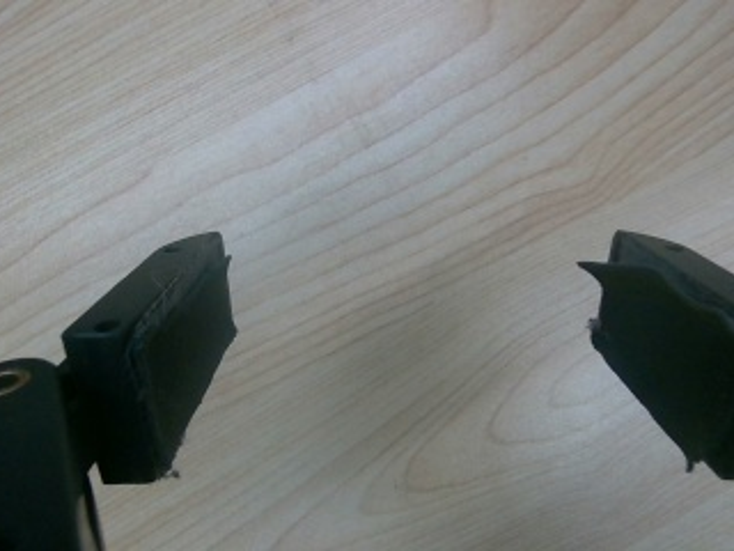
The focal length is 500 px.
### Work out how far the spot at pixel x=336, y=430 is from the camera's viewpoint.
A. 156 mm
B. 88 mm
A

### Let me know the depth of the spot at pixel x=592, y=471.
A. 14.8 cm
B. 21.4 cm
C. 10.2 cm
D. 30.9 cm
A

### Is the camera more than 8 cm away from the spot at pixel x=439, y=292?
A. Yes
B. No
A

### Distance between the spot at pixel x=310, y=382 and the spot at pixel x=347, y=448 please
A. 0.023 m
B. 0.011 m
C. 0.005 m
A

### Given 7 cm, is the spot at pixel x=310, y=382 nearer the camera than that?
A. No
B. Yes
A

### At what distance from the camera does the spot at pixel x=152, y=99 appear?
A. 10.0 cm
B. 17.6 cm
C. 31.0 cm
B

